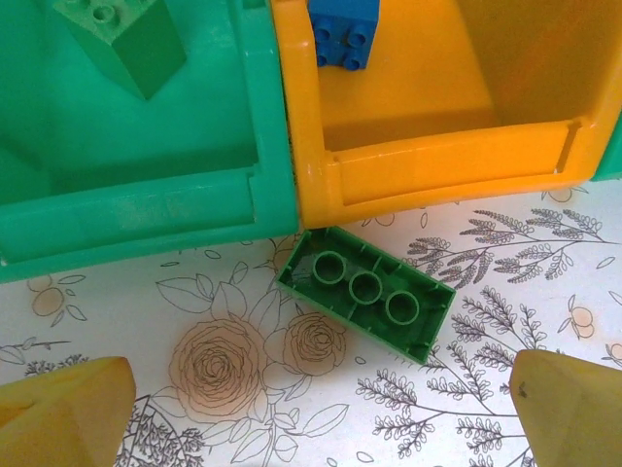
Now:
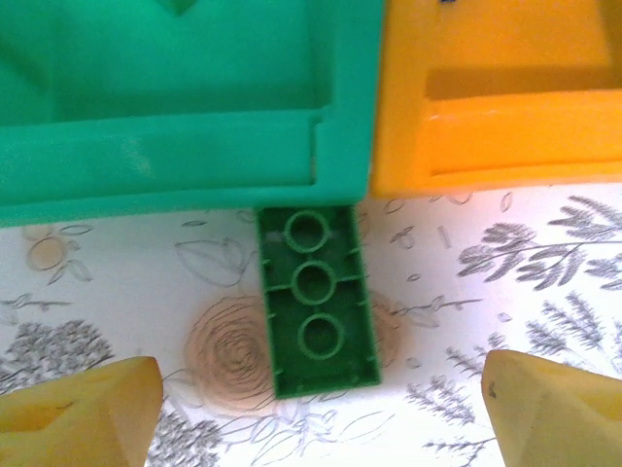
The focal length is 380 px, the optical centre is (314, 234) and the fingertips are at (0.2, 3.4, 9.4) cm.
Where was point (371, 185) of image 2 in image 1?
[301, 218]
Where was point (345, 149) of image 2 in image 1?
[274, 194]
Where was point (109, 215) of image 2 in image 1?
[98, 263]
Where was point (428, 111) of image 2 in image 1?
[330, 160]
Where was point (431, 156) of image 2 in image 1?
[341, 192]
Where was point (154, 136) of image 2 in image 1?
[130, 198]
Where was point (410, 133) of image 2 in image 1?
[320, 177]
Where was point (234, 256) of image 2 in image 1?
[205, 287]
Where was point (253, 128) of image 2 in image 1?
[203, 186]
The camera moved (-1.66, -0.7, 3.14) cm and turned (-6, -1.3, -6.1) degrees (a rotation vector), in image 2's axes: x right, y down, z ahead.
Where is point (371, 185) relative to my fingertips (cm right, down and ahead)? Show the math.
Same point in image 1: (301, 218)
Lens distortion: small
Corrected for the turn = (301, 218) rotated by (6, 1.3, 6.1) degrees = (313, 177)
Shift in x = 313 − 371 = -58 px
Pixels from centre = 313 − 314 = -1 px
Depth = (focal length × move right − pixels from centre × move ahead) / shift = (380 × (-1.66) − (-1) × 3.14) / (-58) = (-630.8 − (-3.14)) / (-58) = -627.66 / (-58) = 10.8 cm
Right of the camera = (x − centre x) × depth / focal length = (371 − 314) × 10.8 / 380 = 1.6 cm
Down from the camera = (y − centre y) × depth / focal length = (185 − 234) × 10.8 / 380 = -1.4 cm
From the fingertips = (right, down, depth) − fingertips = (1.6, -1.4, 10.8) − (0.2, 3.4, 9.4) = (1.4, -4.8, 1.4) cm
Between the fingers? no
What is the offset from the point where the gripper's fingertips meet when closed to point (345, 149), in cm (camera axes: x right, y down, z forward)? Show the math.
Same point in image 1: (274, 194)
Lens distortion: small
Corrected for the turn = (274, 194) rotated by (6, 1.3, 6.1) degrees = (289, 150)
Shift in x = 289 − 345 = -56 px
Pixels from centre = 289 − 314 = -25 px
Depth = (focal length × move right − pixels from centre × move ahead) / shift = (380 × (-1.66) − (-25) × 3.14) / (-56) = (-630.8 − (-78.5)) / (-56) = -552.3 / (-56) = 9.9 cm
Right of the camera = (x − centre x) × depth / focal length = (345 − 314) × 9.9 / 380 = 0.8 cm
Down from the camera = (y − centre y) × depth / focal length = (149 − 234) × 9.9 / 380 = -2.2 cm
From the fingertips = (right, down, depth) − fingertips = (0.8, -2.2, 9.9) − (0.2, 3.4, 9.4) = (0.6, -5.6, 0.5) cm
Between the fingers? no
